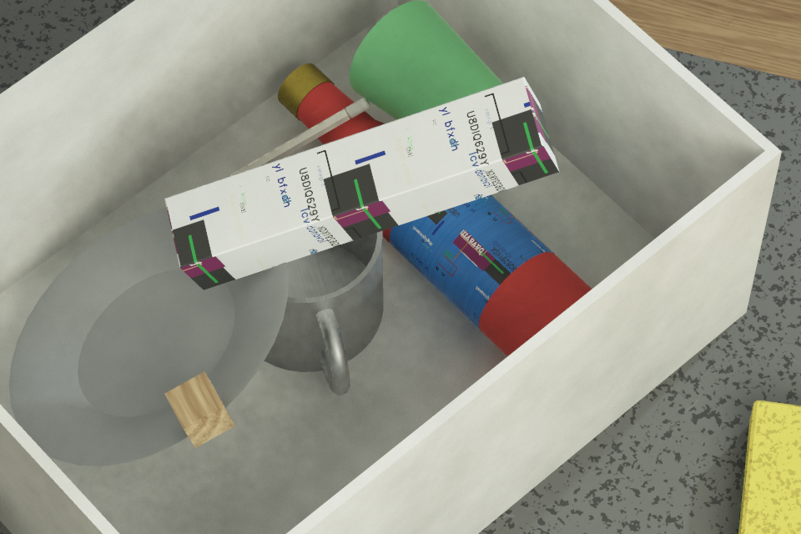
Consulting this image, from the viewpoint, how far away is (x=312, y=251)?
1452mm

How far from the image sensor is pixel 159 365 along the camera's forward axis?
57.74 inches

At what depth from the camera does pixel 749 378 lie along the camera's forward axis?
154.4 cm

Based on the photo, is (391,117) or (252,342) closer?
(252,342)

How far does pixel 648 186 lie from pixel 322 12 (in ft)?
0.73

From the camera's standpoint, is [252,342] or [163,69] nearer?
[252,342]

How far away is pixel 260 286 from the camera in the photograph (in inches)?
57.40

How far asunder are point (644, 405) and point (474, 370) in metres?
0.10

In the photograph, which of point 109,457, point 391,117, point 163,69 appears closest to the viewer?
point 109,457

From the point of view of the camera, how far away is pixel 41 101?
1460 mm

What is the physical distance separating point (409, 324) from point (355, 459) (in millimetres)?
91

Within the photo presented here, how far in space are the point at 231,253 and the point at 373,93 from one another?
0.574 ft

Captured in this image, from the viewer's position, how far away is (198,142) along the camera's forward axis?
1613 mm

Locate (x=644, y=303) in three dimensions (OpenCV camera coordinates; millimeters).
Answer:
(128, 19, 1430)

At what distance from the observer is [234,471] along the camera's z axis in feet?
4.96

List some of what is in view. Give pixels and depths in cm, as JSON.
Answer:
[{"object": "plate", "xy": [134, 345], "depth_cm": 148.4}, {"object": "box", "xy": [361, 184], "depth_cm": 141.8}]

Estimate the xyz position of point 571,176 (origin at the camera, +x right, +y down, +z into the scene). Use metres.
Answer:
(0.101, -0.053, 1.609)

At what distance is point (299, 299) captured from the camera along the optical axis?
1.48 meters
